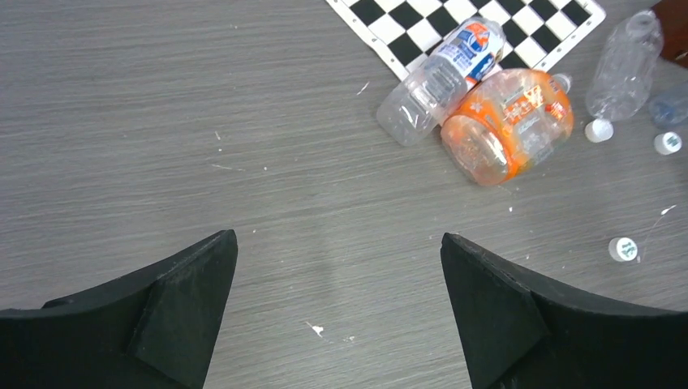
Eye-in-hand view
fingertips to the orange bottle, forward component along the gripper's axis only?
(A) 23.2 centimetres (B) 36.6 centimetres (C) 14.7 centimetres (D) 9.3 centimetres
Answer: A
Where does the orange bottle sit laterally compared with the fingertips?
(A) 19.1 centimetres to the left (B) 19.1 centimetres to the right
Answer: B
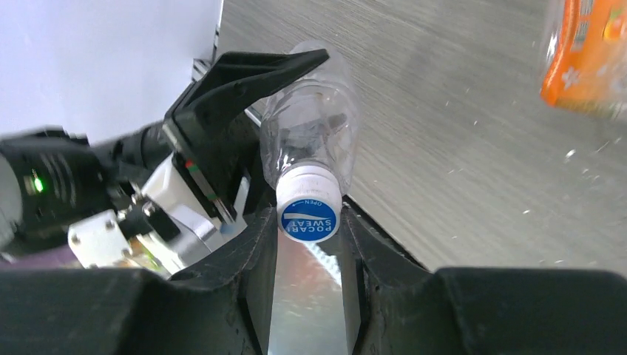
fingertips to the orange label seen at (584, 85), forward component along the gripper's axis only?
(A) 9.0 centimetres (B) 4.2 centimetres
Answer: A
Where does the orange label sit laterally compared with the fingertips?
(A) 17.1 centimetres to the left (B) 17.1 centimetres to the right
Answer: B
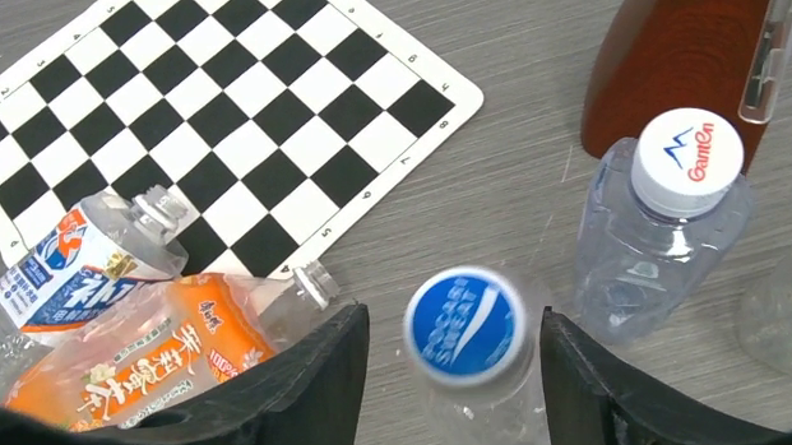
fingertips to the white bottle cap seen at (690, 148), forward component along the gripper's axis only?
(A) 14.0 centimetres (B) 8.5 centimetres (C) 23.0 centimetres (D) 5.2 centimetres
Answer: D
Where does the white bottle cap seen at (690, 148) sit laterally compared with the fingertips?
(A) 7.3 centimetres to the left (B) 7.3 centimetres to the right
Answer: B
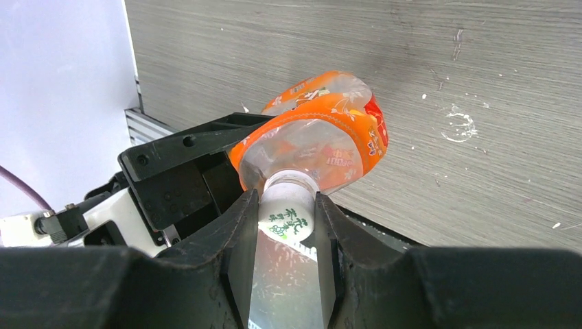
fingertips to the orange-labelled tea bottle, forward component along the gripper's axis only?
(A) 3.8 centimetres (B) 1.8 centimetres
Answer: A
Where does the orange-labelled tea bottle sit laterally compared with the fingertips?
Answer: 1.4 centimetres to the right
